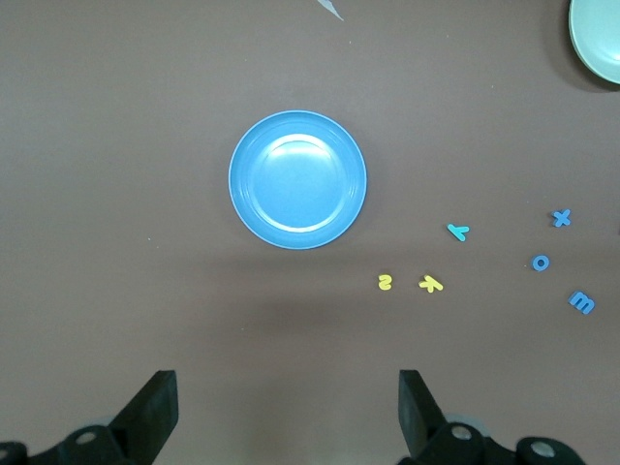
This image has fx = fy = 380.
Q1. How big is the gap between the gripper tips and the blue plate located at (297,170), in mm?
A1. 419

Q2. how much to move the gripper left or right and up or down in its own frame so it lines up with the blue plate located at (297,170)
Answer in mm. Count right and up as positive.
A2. -13, 125

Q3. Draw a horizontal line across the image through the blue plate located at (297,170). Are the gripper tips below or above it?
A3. below

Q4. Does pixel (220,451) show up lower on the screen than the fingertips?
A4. yes

